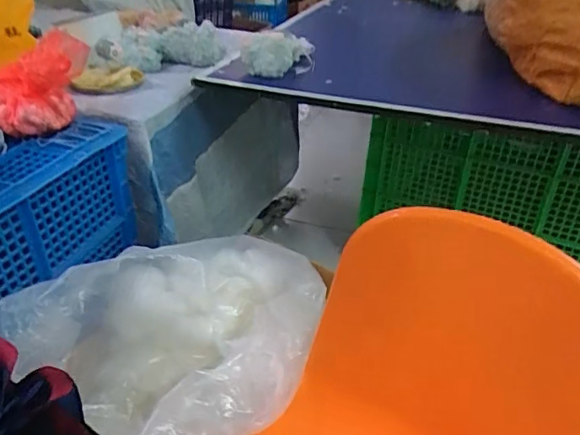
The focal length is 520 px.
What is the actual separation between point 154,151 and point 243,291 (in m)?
0.31

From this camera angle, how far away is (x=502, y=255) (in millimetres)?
471

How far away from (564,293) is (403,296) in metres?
0.16

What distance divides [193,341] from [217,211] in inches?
19.46

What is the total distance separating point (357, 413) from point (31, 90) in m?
0.62

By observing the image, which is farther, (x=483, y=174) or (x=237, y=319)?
(x=483, y=174)

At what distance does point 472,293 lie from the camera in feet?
1.69

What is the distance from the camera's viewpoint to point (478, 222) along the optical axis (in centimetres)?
47.9

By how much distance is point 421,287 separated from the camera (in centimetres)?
54.9

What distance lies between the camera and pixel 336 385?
2.015 ft

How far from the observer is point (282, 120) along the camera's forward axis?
3.930 ft

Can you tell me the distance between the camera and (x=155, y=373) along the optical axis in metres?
0.70

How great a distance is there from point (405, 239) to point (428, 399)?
0.609ft

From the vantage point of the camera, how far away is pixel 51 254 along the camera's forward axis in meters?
0.70

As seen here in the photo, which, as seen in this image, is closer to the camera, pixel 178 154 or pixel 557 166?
pixel 178 154

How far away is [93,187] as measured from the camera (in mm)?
757

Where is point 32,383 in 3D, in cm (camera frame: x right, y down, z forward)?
(-16.9, 10.9, 33.3)

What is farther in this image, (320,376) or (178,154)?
(178,154)

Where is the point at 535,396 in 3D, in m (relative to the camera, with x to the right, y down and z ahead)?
(0.237, 0.173, 0.495)

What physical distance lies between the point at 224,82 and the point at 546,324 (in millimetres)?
631

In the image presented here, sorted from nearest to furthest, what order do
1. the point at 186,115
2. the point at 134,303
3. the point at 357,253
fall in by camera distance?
the point at 357,253 < the point at 134,303 < the point at 186,115

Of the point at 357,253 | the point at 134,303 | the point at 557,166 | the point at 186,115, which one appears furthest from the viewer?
the point at 557,166

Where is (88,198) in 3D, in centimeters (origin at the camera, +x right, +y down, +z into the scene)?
(-29.4, -2.8, 75.3)
